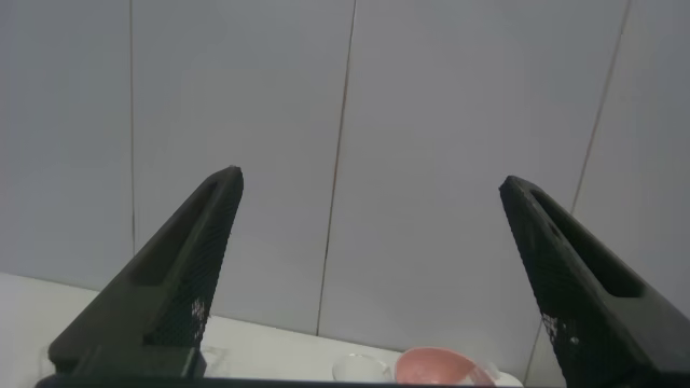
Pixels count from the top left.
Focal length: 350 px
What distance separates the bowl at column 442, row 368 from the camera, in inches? Its depth is about 22.4 in.
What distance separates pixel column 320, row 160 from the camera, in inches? Its depth is about 24.4 in.
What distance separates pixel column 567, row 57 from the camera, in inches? Its depth is about 21.1 in.
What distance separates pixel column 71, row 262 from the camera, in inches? Its depth is about 28.8 in.
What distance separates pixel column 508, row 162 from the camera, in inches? Its depth is about 22.8 in.
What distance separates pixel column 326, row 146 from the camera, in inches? Its depth is about 24.1 in.
